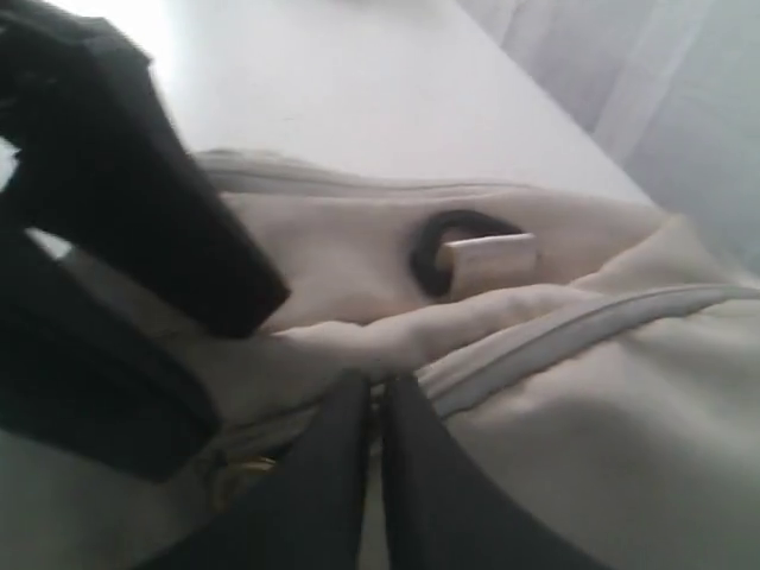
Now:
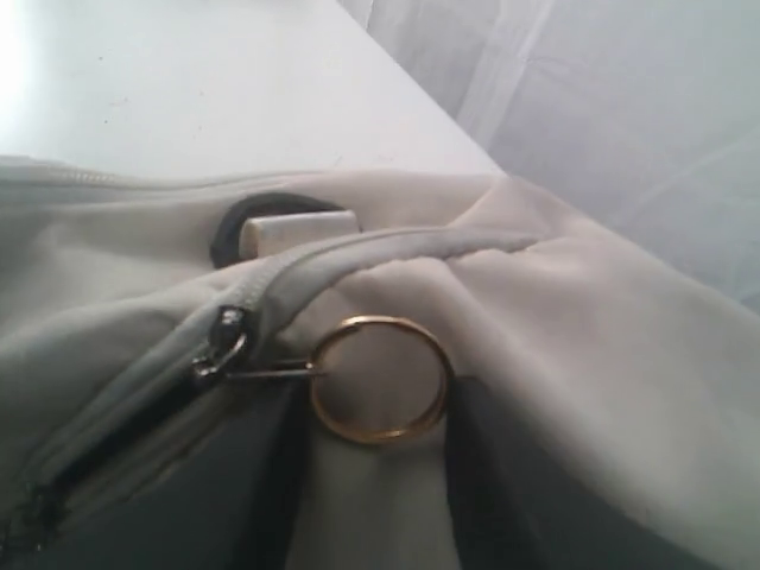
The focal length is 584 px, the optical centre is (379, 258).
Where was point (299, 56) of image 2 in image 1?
[439, 75]
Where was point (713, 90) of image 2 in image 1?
out of view
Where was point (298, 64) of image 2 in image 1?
[438, 83]
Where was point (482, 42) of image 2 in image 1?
[621, 63]
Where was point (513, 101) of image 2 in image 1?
[650, 123]
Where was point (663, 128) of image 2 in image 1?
out of view
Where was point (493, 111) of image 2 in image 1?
[627, 131]
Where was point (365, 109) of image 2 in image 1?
[500, 128]
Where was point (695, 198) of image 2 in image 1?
out of view
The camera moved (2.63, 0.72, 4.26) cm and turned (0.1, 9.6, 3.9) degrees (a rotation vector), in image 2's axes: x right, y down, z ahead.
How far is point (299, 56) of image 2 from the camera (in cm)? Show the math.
In image 1: (439, 75)
Lens distortion: small
Without the rotation = (439, 75) rotated by (-0.1, -9.6, -3.9) degrees = (328, 76)
Disparity in x = 328 − 299 = 29 px
Pixels from centre = 328 − 379 = -51 px
Depth = (focal length × move right − pixels from centre × move ahead) / disparity = (584 × 2.63 − (-51) × 4.26) / 29 = (1535.92 − (-217.26)) / 29 = 1753.18 / 29 = 60.5 cm
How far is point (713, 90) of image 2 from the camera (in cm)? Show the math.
In image 1: out of view, so can't triangulate
Depth ≈ 44.3 cm
